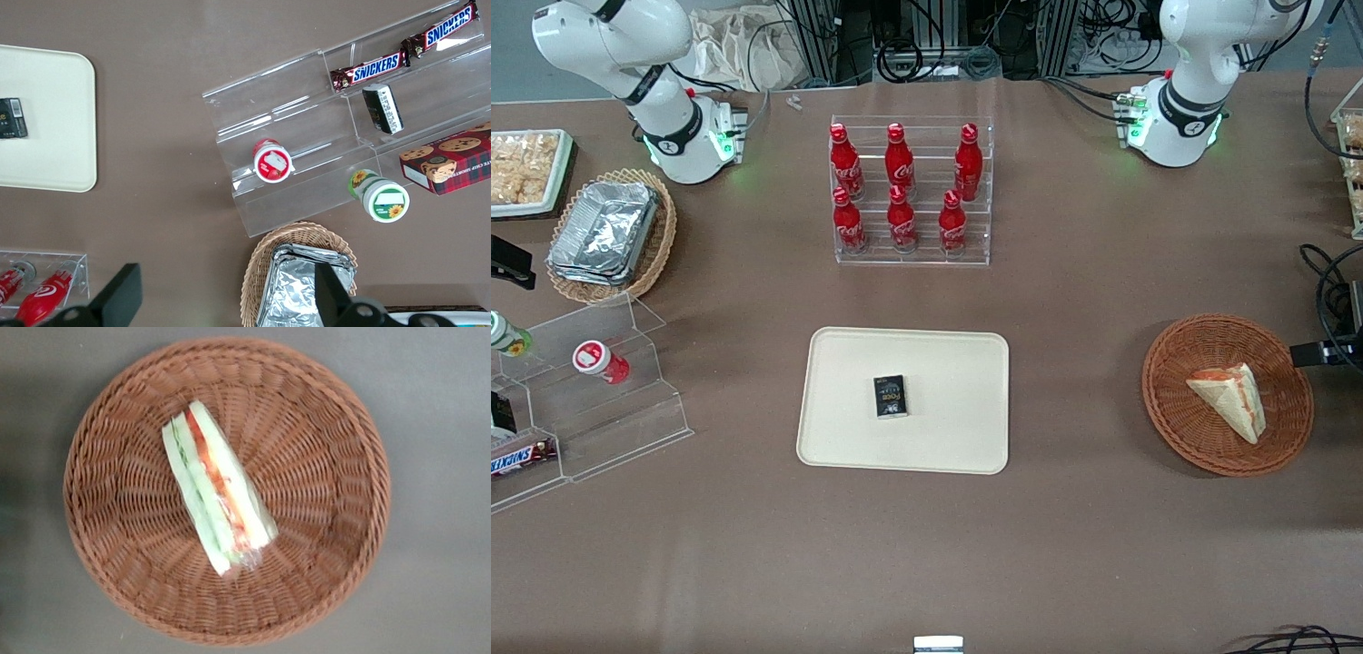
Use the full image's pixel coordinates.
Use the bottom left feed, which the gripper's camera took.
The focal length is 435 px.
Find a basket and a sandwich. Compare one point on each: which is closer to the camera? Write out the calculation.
Basket: pixel (111, 549), depth ≈ 43.1 cm
Sandwich: pixel (215, 486), depth ≈ 34.4 cm
Comparison: 34.4 < 43.1
Closer: sandwich
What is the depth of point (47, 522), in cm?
45.7
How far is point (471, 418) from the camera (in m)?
0.416
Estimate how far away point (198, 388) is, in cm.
39.7
